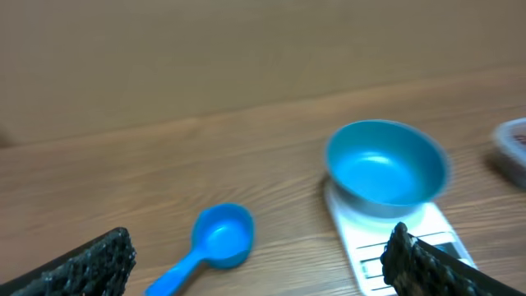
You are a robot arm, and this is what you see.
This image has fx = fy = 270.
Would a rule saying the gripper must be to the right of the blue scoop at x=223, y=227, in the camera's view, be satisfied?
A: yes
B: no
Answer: A
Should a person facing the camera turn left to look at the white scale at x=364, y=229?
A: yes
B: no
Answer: A
